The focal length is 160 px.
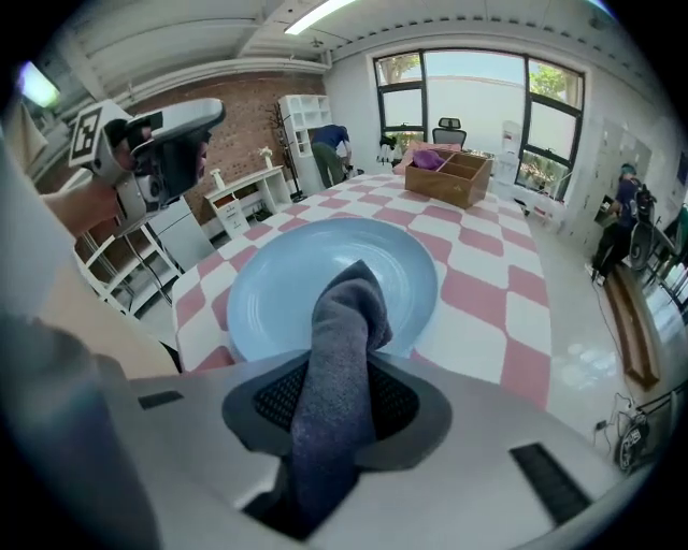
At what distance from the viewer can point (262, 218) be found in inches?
100.06

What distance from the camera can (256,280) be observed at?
215 mm

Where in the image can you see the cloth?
[345,321]

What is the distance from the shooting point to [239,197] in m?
2.35

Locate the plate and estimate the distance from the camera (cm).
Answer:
(273, 285), 22.2 cm

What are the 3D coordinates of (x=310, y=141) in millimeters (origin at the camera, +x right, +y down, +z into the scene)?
(-606, -2553, 2644)

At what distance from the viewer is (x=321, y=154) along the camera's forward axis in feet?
6.82

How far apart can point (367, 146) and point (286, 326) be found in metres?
3.96

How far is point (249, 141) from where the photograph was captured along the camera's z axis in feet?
6.84

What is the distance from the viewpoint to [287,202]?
2.68 metres

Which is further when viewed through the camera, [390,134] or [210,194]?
[390,134]

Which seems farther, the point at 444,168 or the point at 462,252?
the point at 444,168

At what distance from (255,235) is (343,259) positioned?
25.4 cm

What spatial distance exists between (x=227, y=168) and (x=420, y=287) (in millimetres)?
3180

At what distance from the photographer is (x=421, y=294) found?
166 millimetres

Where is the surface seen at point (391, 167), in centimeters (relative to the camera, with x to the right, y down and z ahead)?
(105.6, -217.5, 295.1)

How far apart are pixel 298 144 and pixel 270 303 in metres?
3.38

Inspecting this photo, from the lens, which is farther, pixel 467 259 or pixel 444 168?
pixel 444 168

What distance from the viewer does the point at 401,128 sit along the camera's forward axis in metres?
2.48
